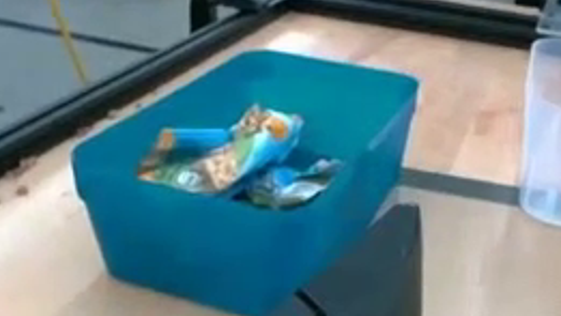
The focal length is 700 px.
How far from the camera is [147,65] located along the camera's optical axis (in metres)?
0.588

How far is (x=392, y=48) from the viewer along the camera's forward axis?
0.689 meters

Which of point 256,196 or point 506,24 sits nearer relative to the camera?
point 256,196

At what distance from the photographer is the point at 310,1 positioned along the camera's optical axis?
2.564 feet

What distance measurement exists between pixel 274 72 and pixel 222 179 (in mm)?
133

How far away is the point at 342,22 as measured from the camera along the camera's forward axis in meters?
0.755

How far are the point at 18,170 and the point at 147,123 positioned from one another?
11.9 centimetres

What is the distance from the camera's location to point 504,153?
491 millimetres

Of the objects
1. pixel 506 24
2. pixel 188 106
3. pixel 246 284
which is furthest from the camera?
pixel 506 24

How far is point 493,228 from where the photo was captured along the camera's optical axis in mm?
407

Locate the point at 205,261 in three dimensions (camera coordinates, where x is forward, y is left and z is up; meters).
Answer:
(0.340, 0.032, -0.047)

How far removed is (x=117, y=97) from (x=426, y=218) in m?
0.260

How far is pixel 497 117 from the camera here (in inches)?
21.58

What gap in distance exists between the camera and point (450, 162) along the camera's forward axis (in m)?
0.482

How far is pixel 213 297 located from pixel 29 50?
111.20 inches

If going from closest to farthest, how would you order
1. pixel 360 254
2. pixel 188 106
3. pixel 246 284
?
pixel 360 254 < pixel 246 284 < pixel 188 106

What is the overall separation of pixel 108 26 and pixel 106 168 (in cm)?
298.7

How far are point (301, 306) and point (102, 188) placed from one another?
28.2cm

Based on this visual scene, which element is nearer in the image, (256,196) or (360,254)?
(360,254)

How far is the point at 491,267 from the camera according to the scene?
1.227ft

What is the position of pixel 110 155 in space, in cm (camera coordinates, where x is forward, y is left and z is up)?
(36.9, 8.1, 0.2)

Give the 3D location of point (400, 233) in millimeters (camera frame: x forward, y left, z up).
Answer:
(93, -16, -10)
